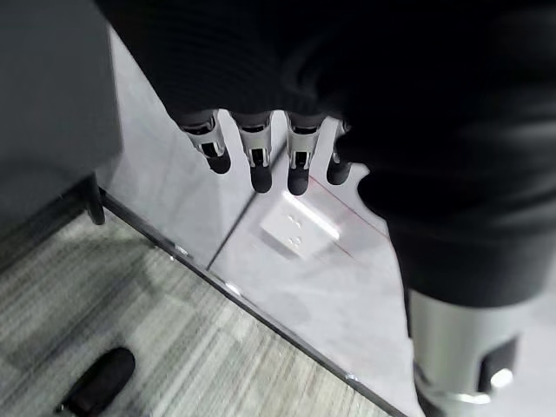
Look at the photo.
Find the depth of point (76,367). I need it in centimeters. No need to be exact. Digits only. 51
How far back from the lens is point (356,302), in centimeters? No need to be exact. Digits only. 47
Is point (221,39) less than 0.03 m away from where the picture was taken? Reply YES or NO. NO
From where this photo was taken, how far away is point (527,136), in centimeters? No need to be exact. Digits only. 5
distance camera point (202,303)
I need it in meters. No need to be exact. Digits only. 0.65
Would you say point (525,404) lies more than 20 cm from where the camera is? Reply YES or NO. YES
